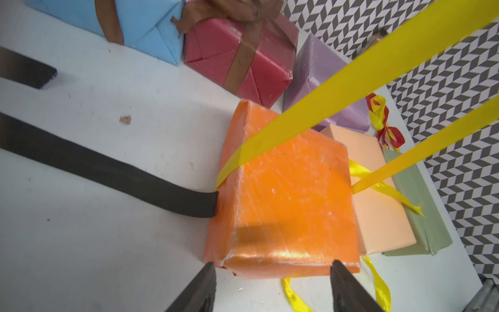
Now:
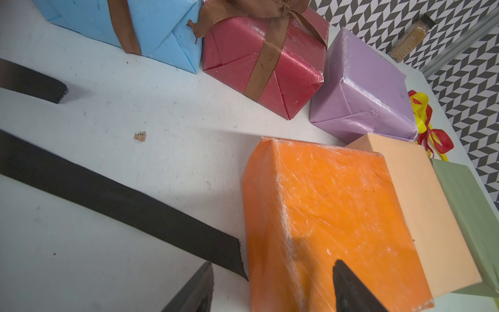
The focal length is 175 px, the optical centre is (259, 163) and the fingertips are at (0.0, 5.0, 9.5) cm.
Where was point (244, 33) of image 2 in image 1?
[223, 32]
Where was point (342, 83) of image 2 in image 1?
[309, 81]
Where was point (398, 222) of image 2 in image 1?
[345, 198]
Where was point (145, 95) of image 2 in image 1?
[129, 83]
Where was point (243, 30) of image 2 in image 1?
[222, 30]
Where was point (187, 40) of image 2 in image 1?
[170, 34]
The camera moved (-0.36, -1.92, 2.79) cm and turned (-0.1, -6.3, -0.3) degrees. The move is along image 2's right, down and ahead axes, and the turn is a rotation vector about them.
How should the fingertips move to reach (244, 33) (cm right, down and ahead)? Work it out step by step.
Same point in image 1: (223, 32)
Lens distortion: small
With the camera's turn undone = (223, 32) rotated by (0.1, 6.3, 0.3) degrees = (243, 34)
Parallax in x = 243 - 244 = -1 px, too small to triangulate
Depth by eye: about 17.6 cm
Right of the camera: about -1.6 cm
Down from the camera: about -12.3 cm
From the fingertips = (right, down, depth) - fingertips = (-1.6, -12.3, 17.6) - (0.0, 5.0, 9.5) = (-1.6, -17.3, 8.1) cm
Between the fingers? no
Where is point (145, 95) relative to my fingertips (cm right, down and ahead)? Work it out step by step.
Same point in image 1: (129, 83)
Lens distortion: small
With the camera's turn undone = (129, 83) rotated by (0.1, 6.3, 0.3) degrees = (157, 88)
Parallax in x = 157 - 145 = 12 px
Pixels from centre = 157 - 259 = -102 px
Depth = (focal length * move right - pixels from centre * move ahead) / parallax = (175 * (-0.36) - (-102) * 2.79) / 12 = (-63 - (-284.58)) / 12 = 221.58 / 12 = 18.5 cm
Right of the camera: about -12.2 cm
Down from the camera: about -6.7 cm
From the fingertips = (right, down, depth) - fingertips = (-12.2, -6.7, 18.5) - (0.0, 5.0, 9.5) = (-12.2, -11.7, 9.0) cm
Between the fingers? no
